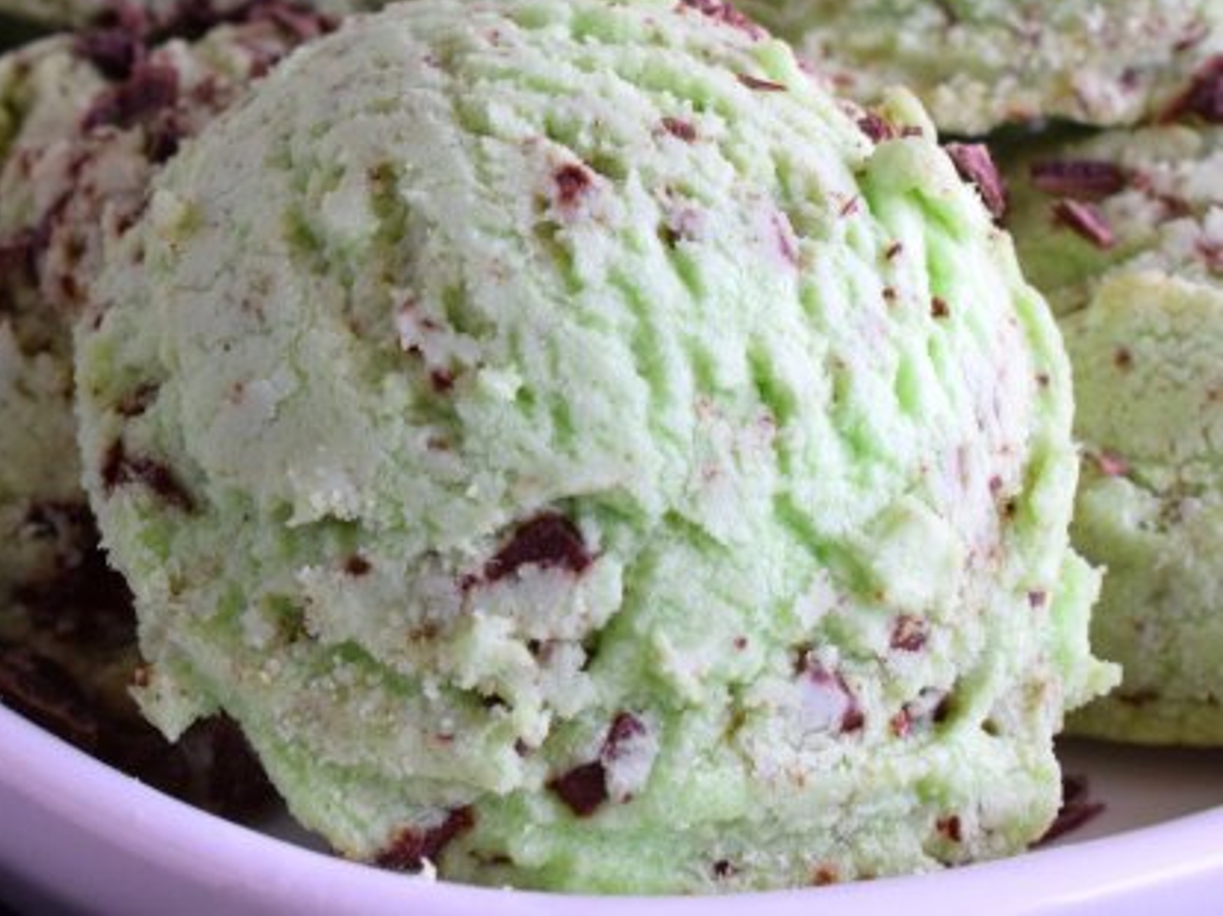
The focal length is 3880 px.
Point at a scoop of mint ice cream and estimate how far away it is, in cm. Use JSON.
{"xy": [590, 455], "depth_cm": 20.0}
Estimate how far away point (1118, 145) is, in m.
0.233
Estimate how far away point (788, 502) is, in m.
0.203
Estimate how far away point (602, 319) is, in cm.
20.3
